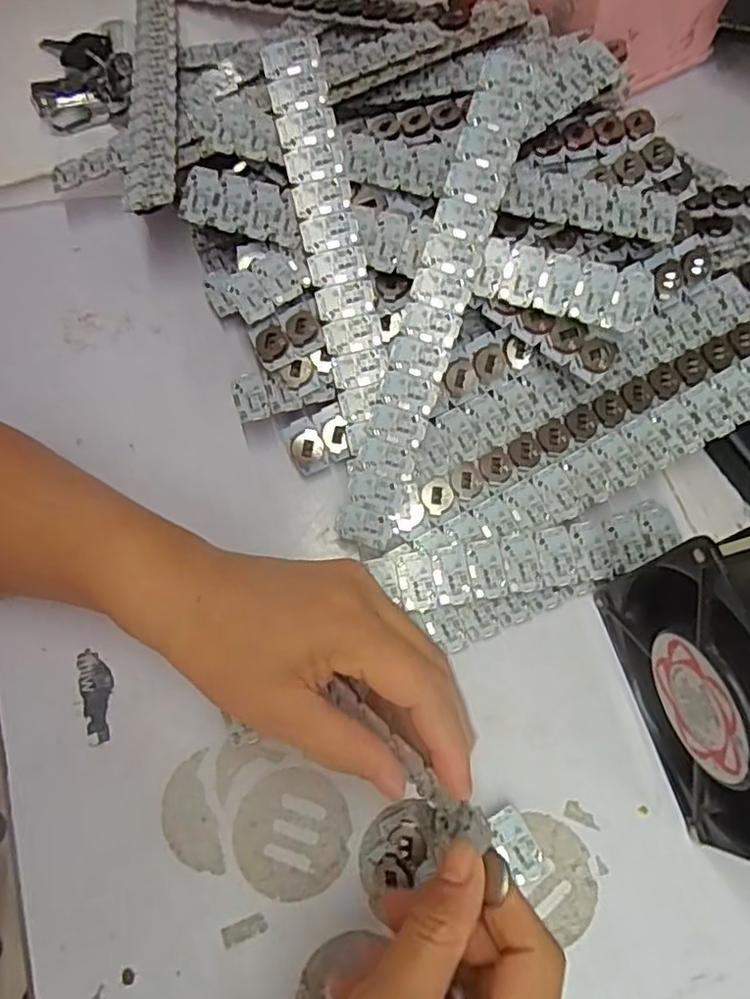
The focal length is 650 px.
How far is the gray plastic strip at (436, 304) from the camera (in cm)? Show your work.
Endpoints: (520, 55), (356, 550)
True size ≈ 26.7 cm
Apparent size = √((520 − 356)² + (550 − 55)²) = 521 px
Depth = focal length × true size ÷ apparent size = 650 × 26.7 ÷ 521 = 33.3 cm
